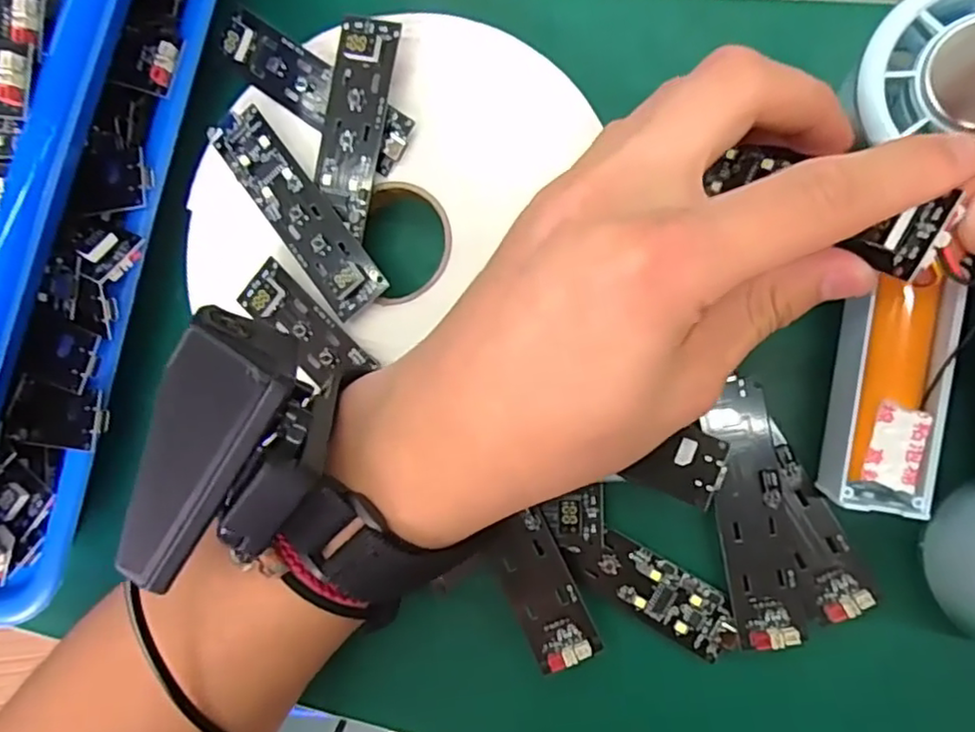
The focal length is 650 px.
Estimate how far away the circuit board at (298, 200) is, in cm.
24.7
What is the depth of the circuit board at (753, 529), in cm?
22.4
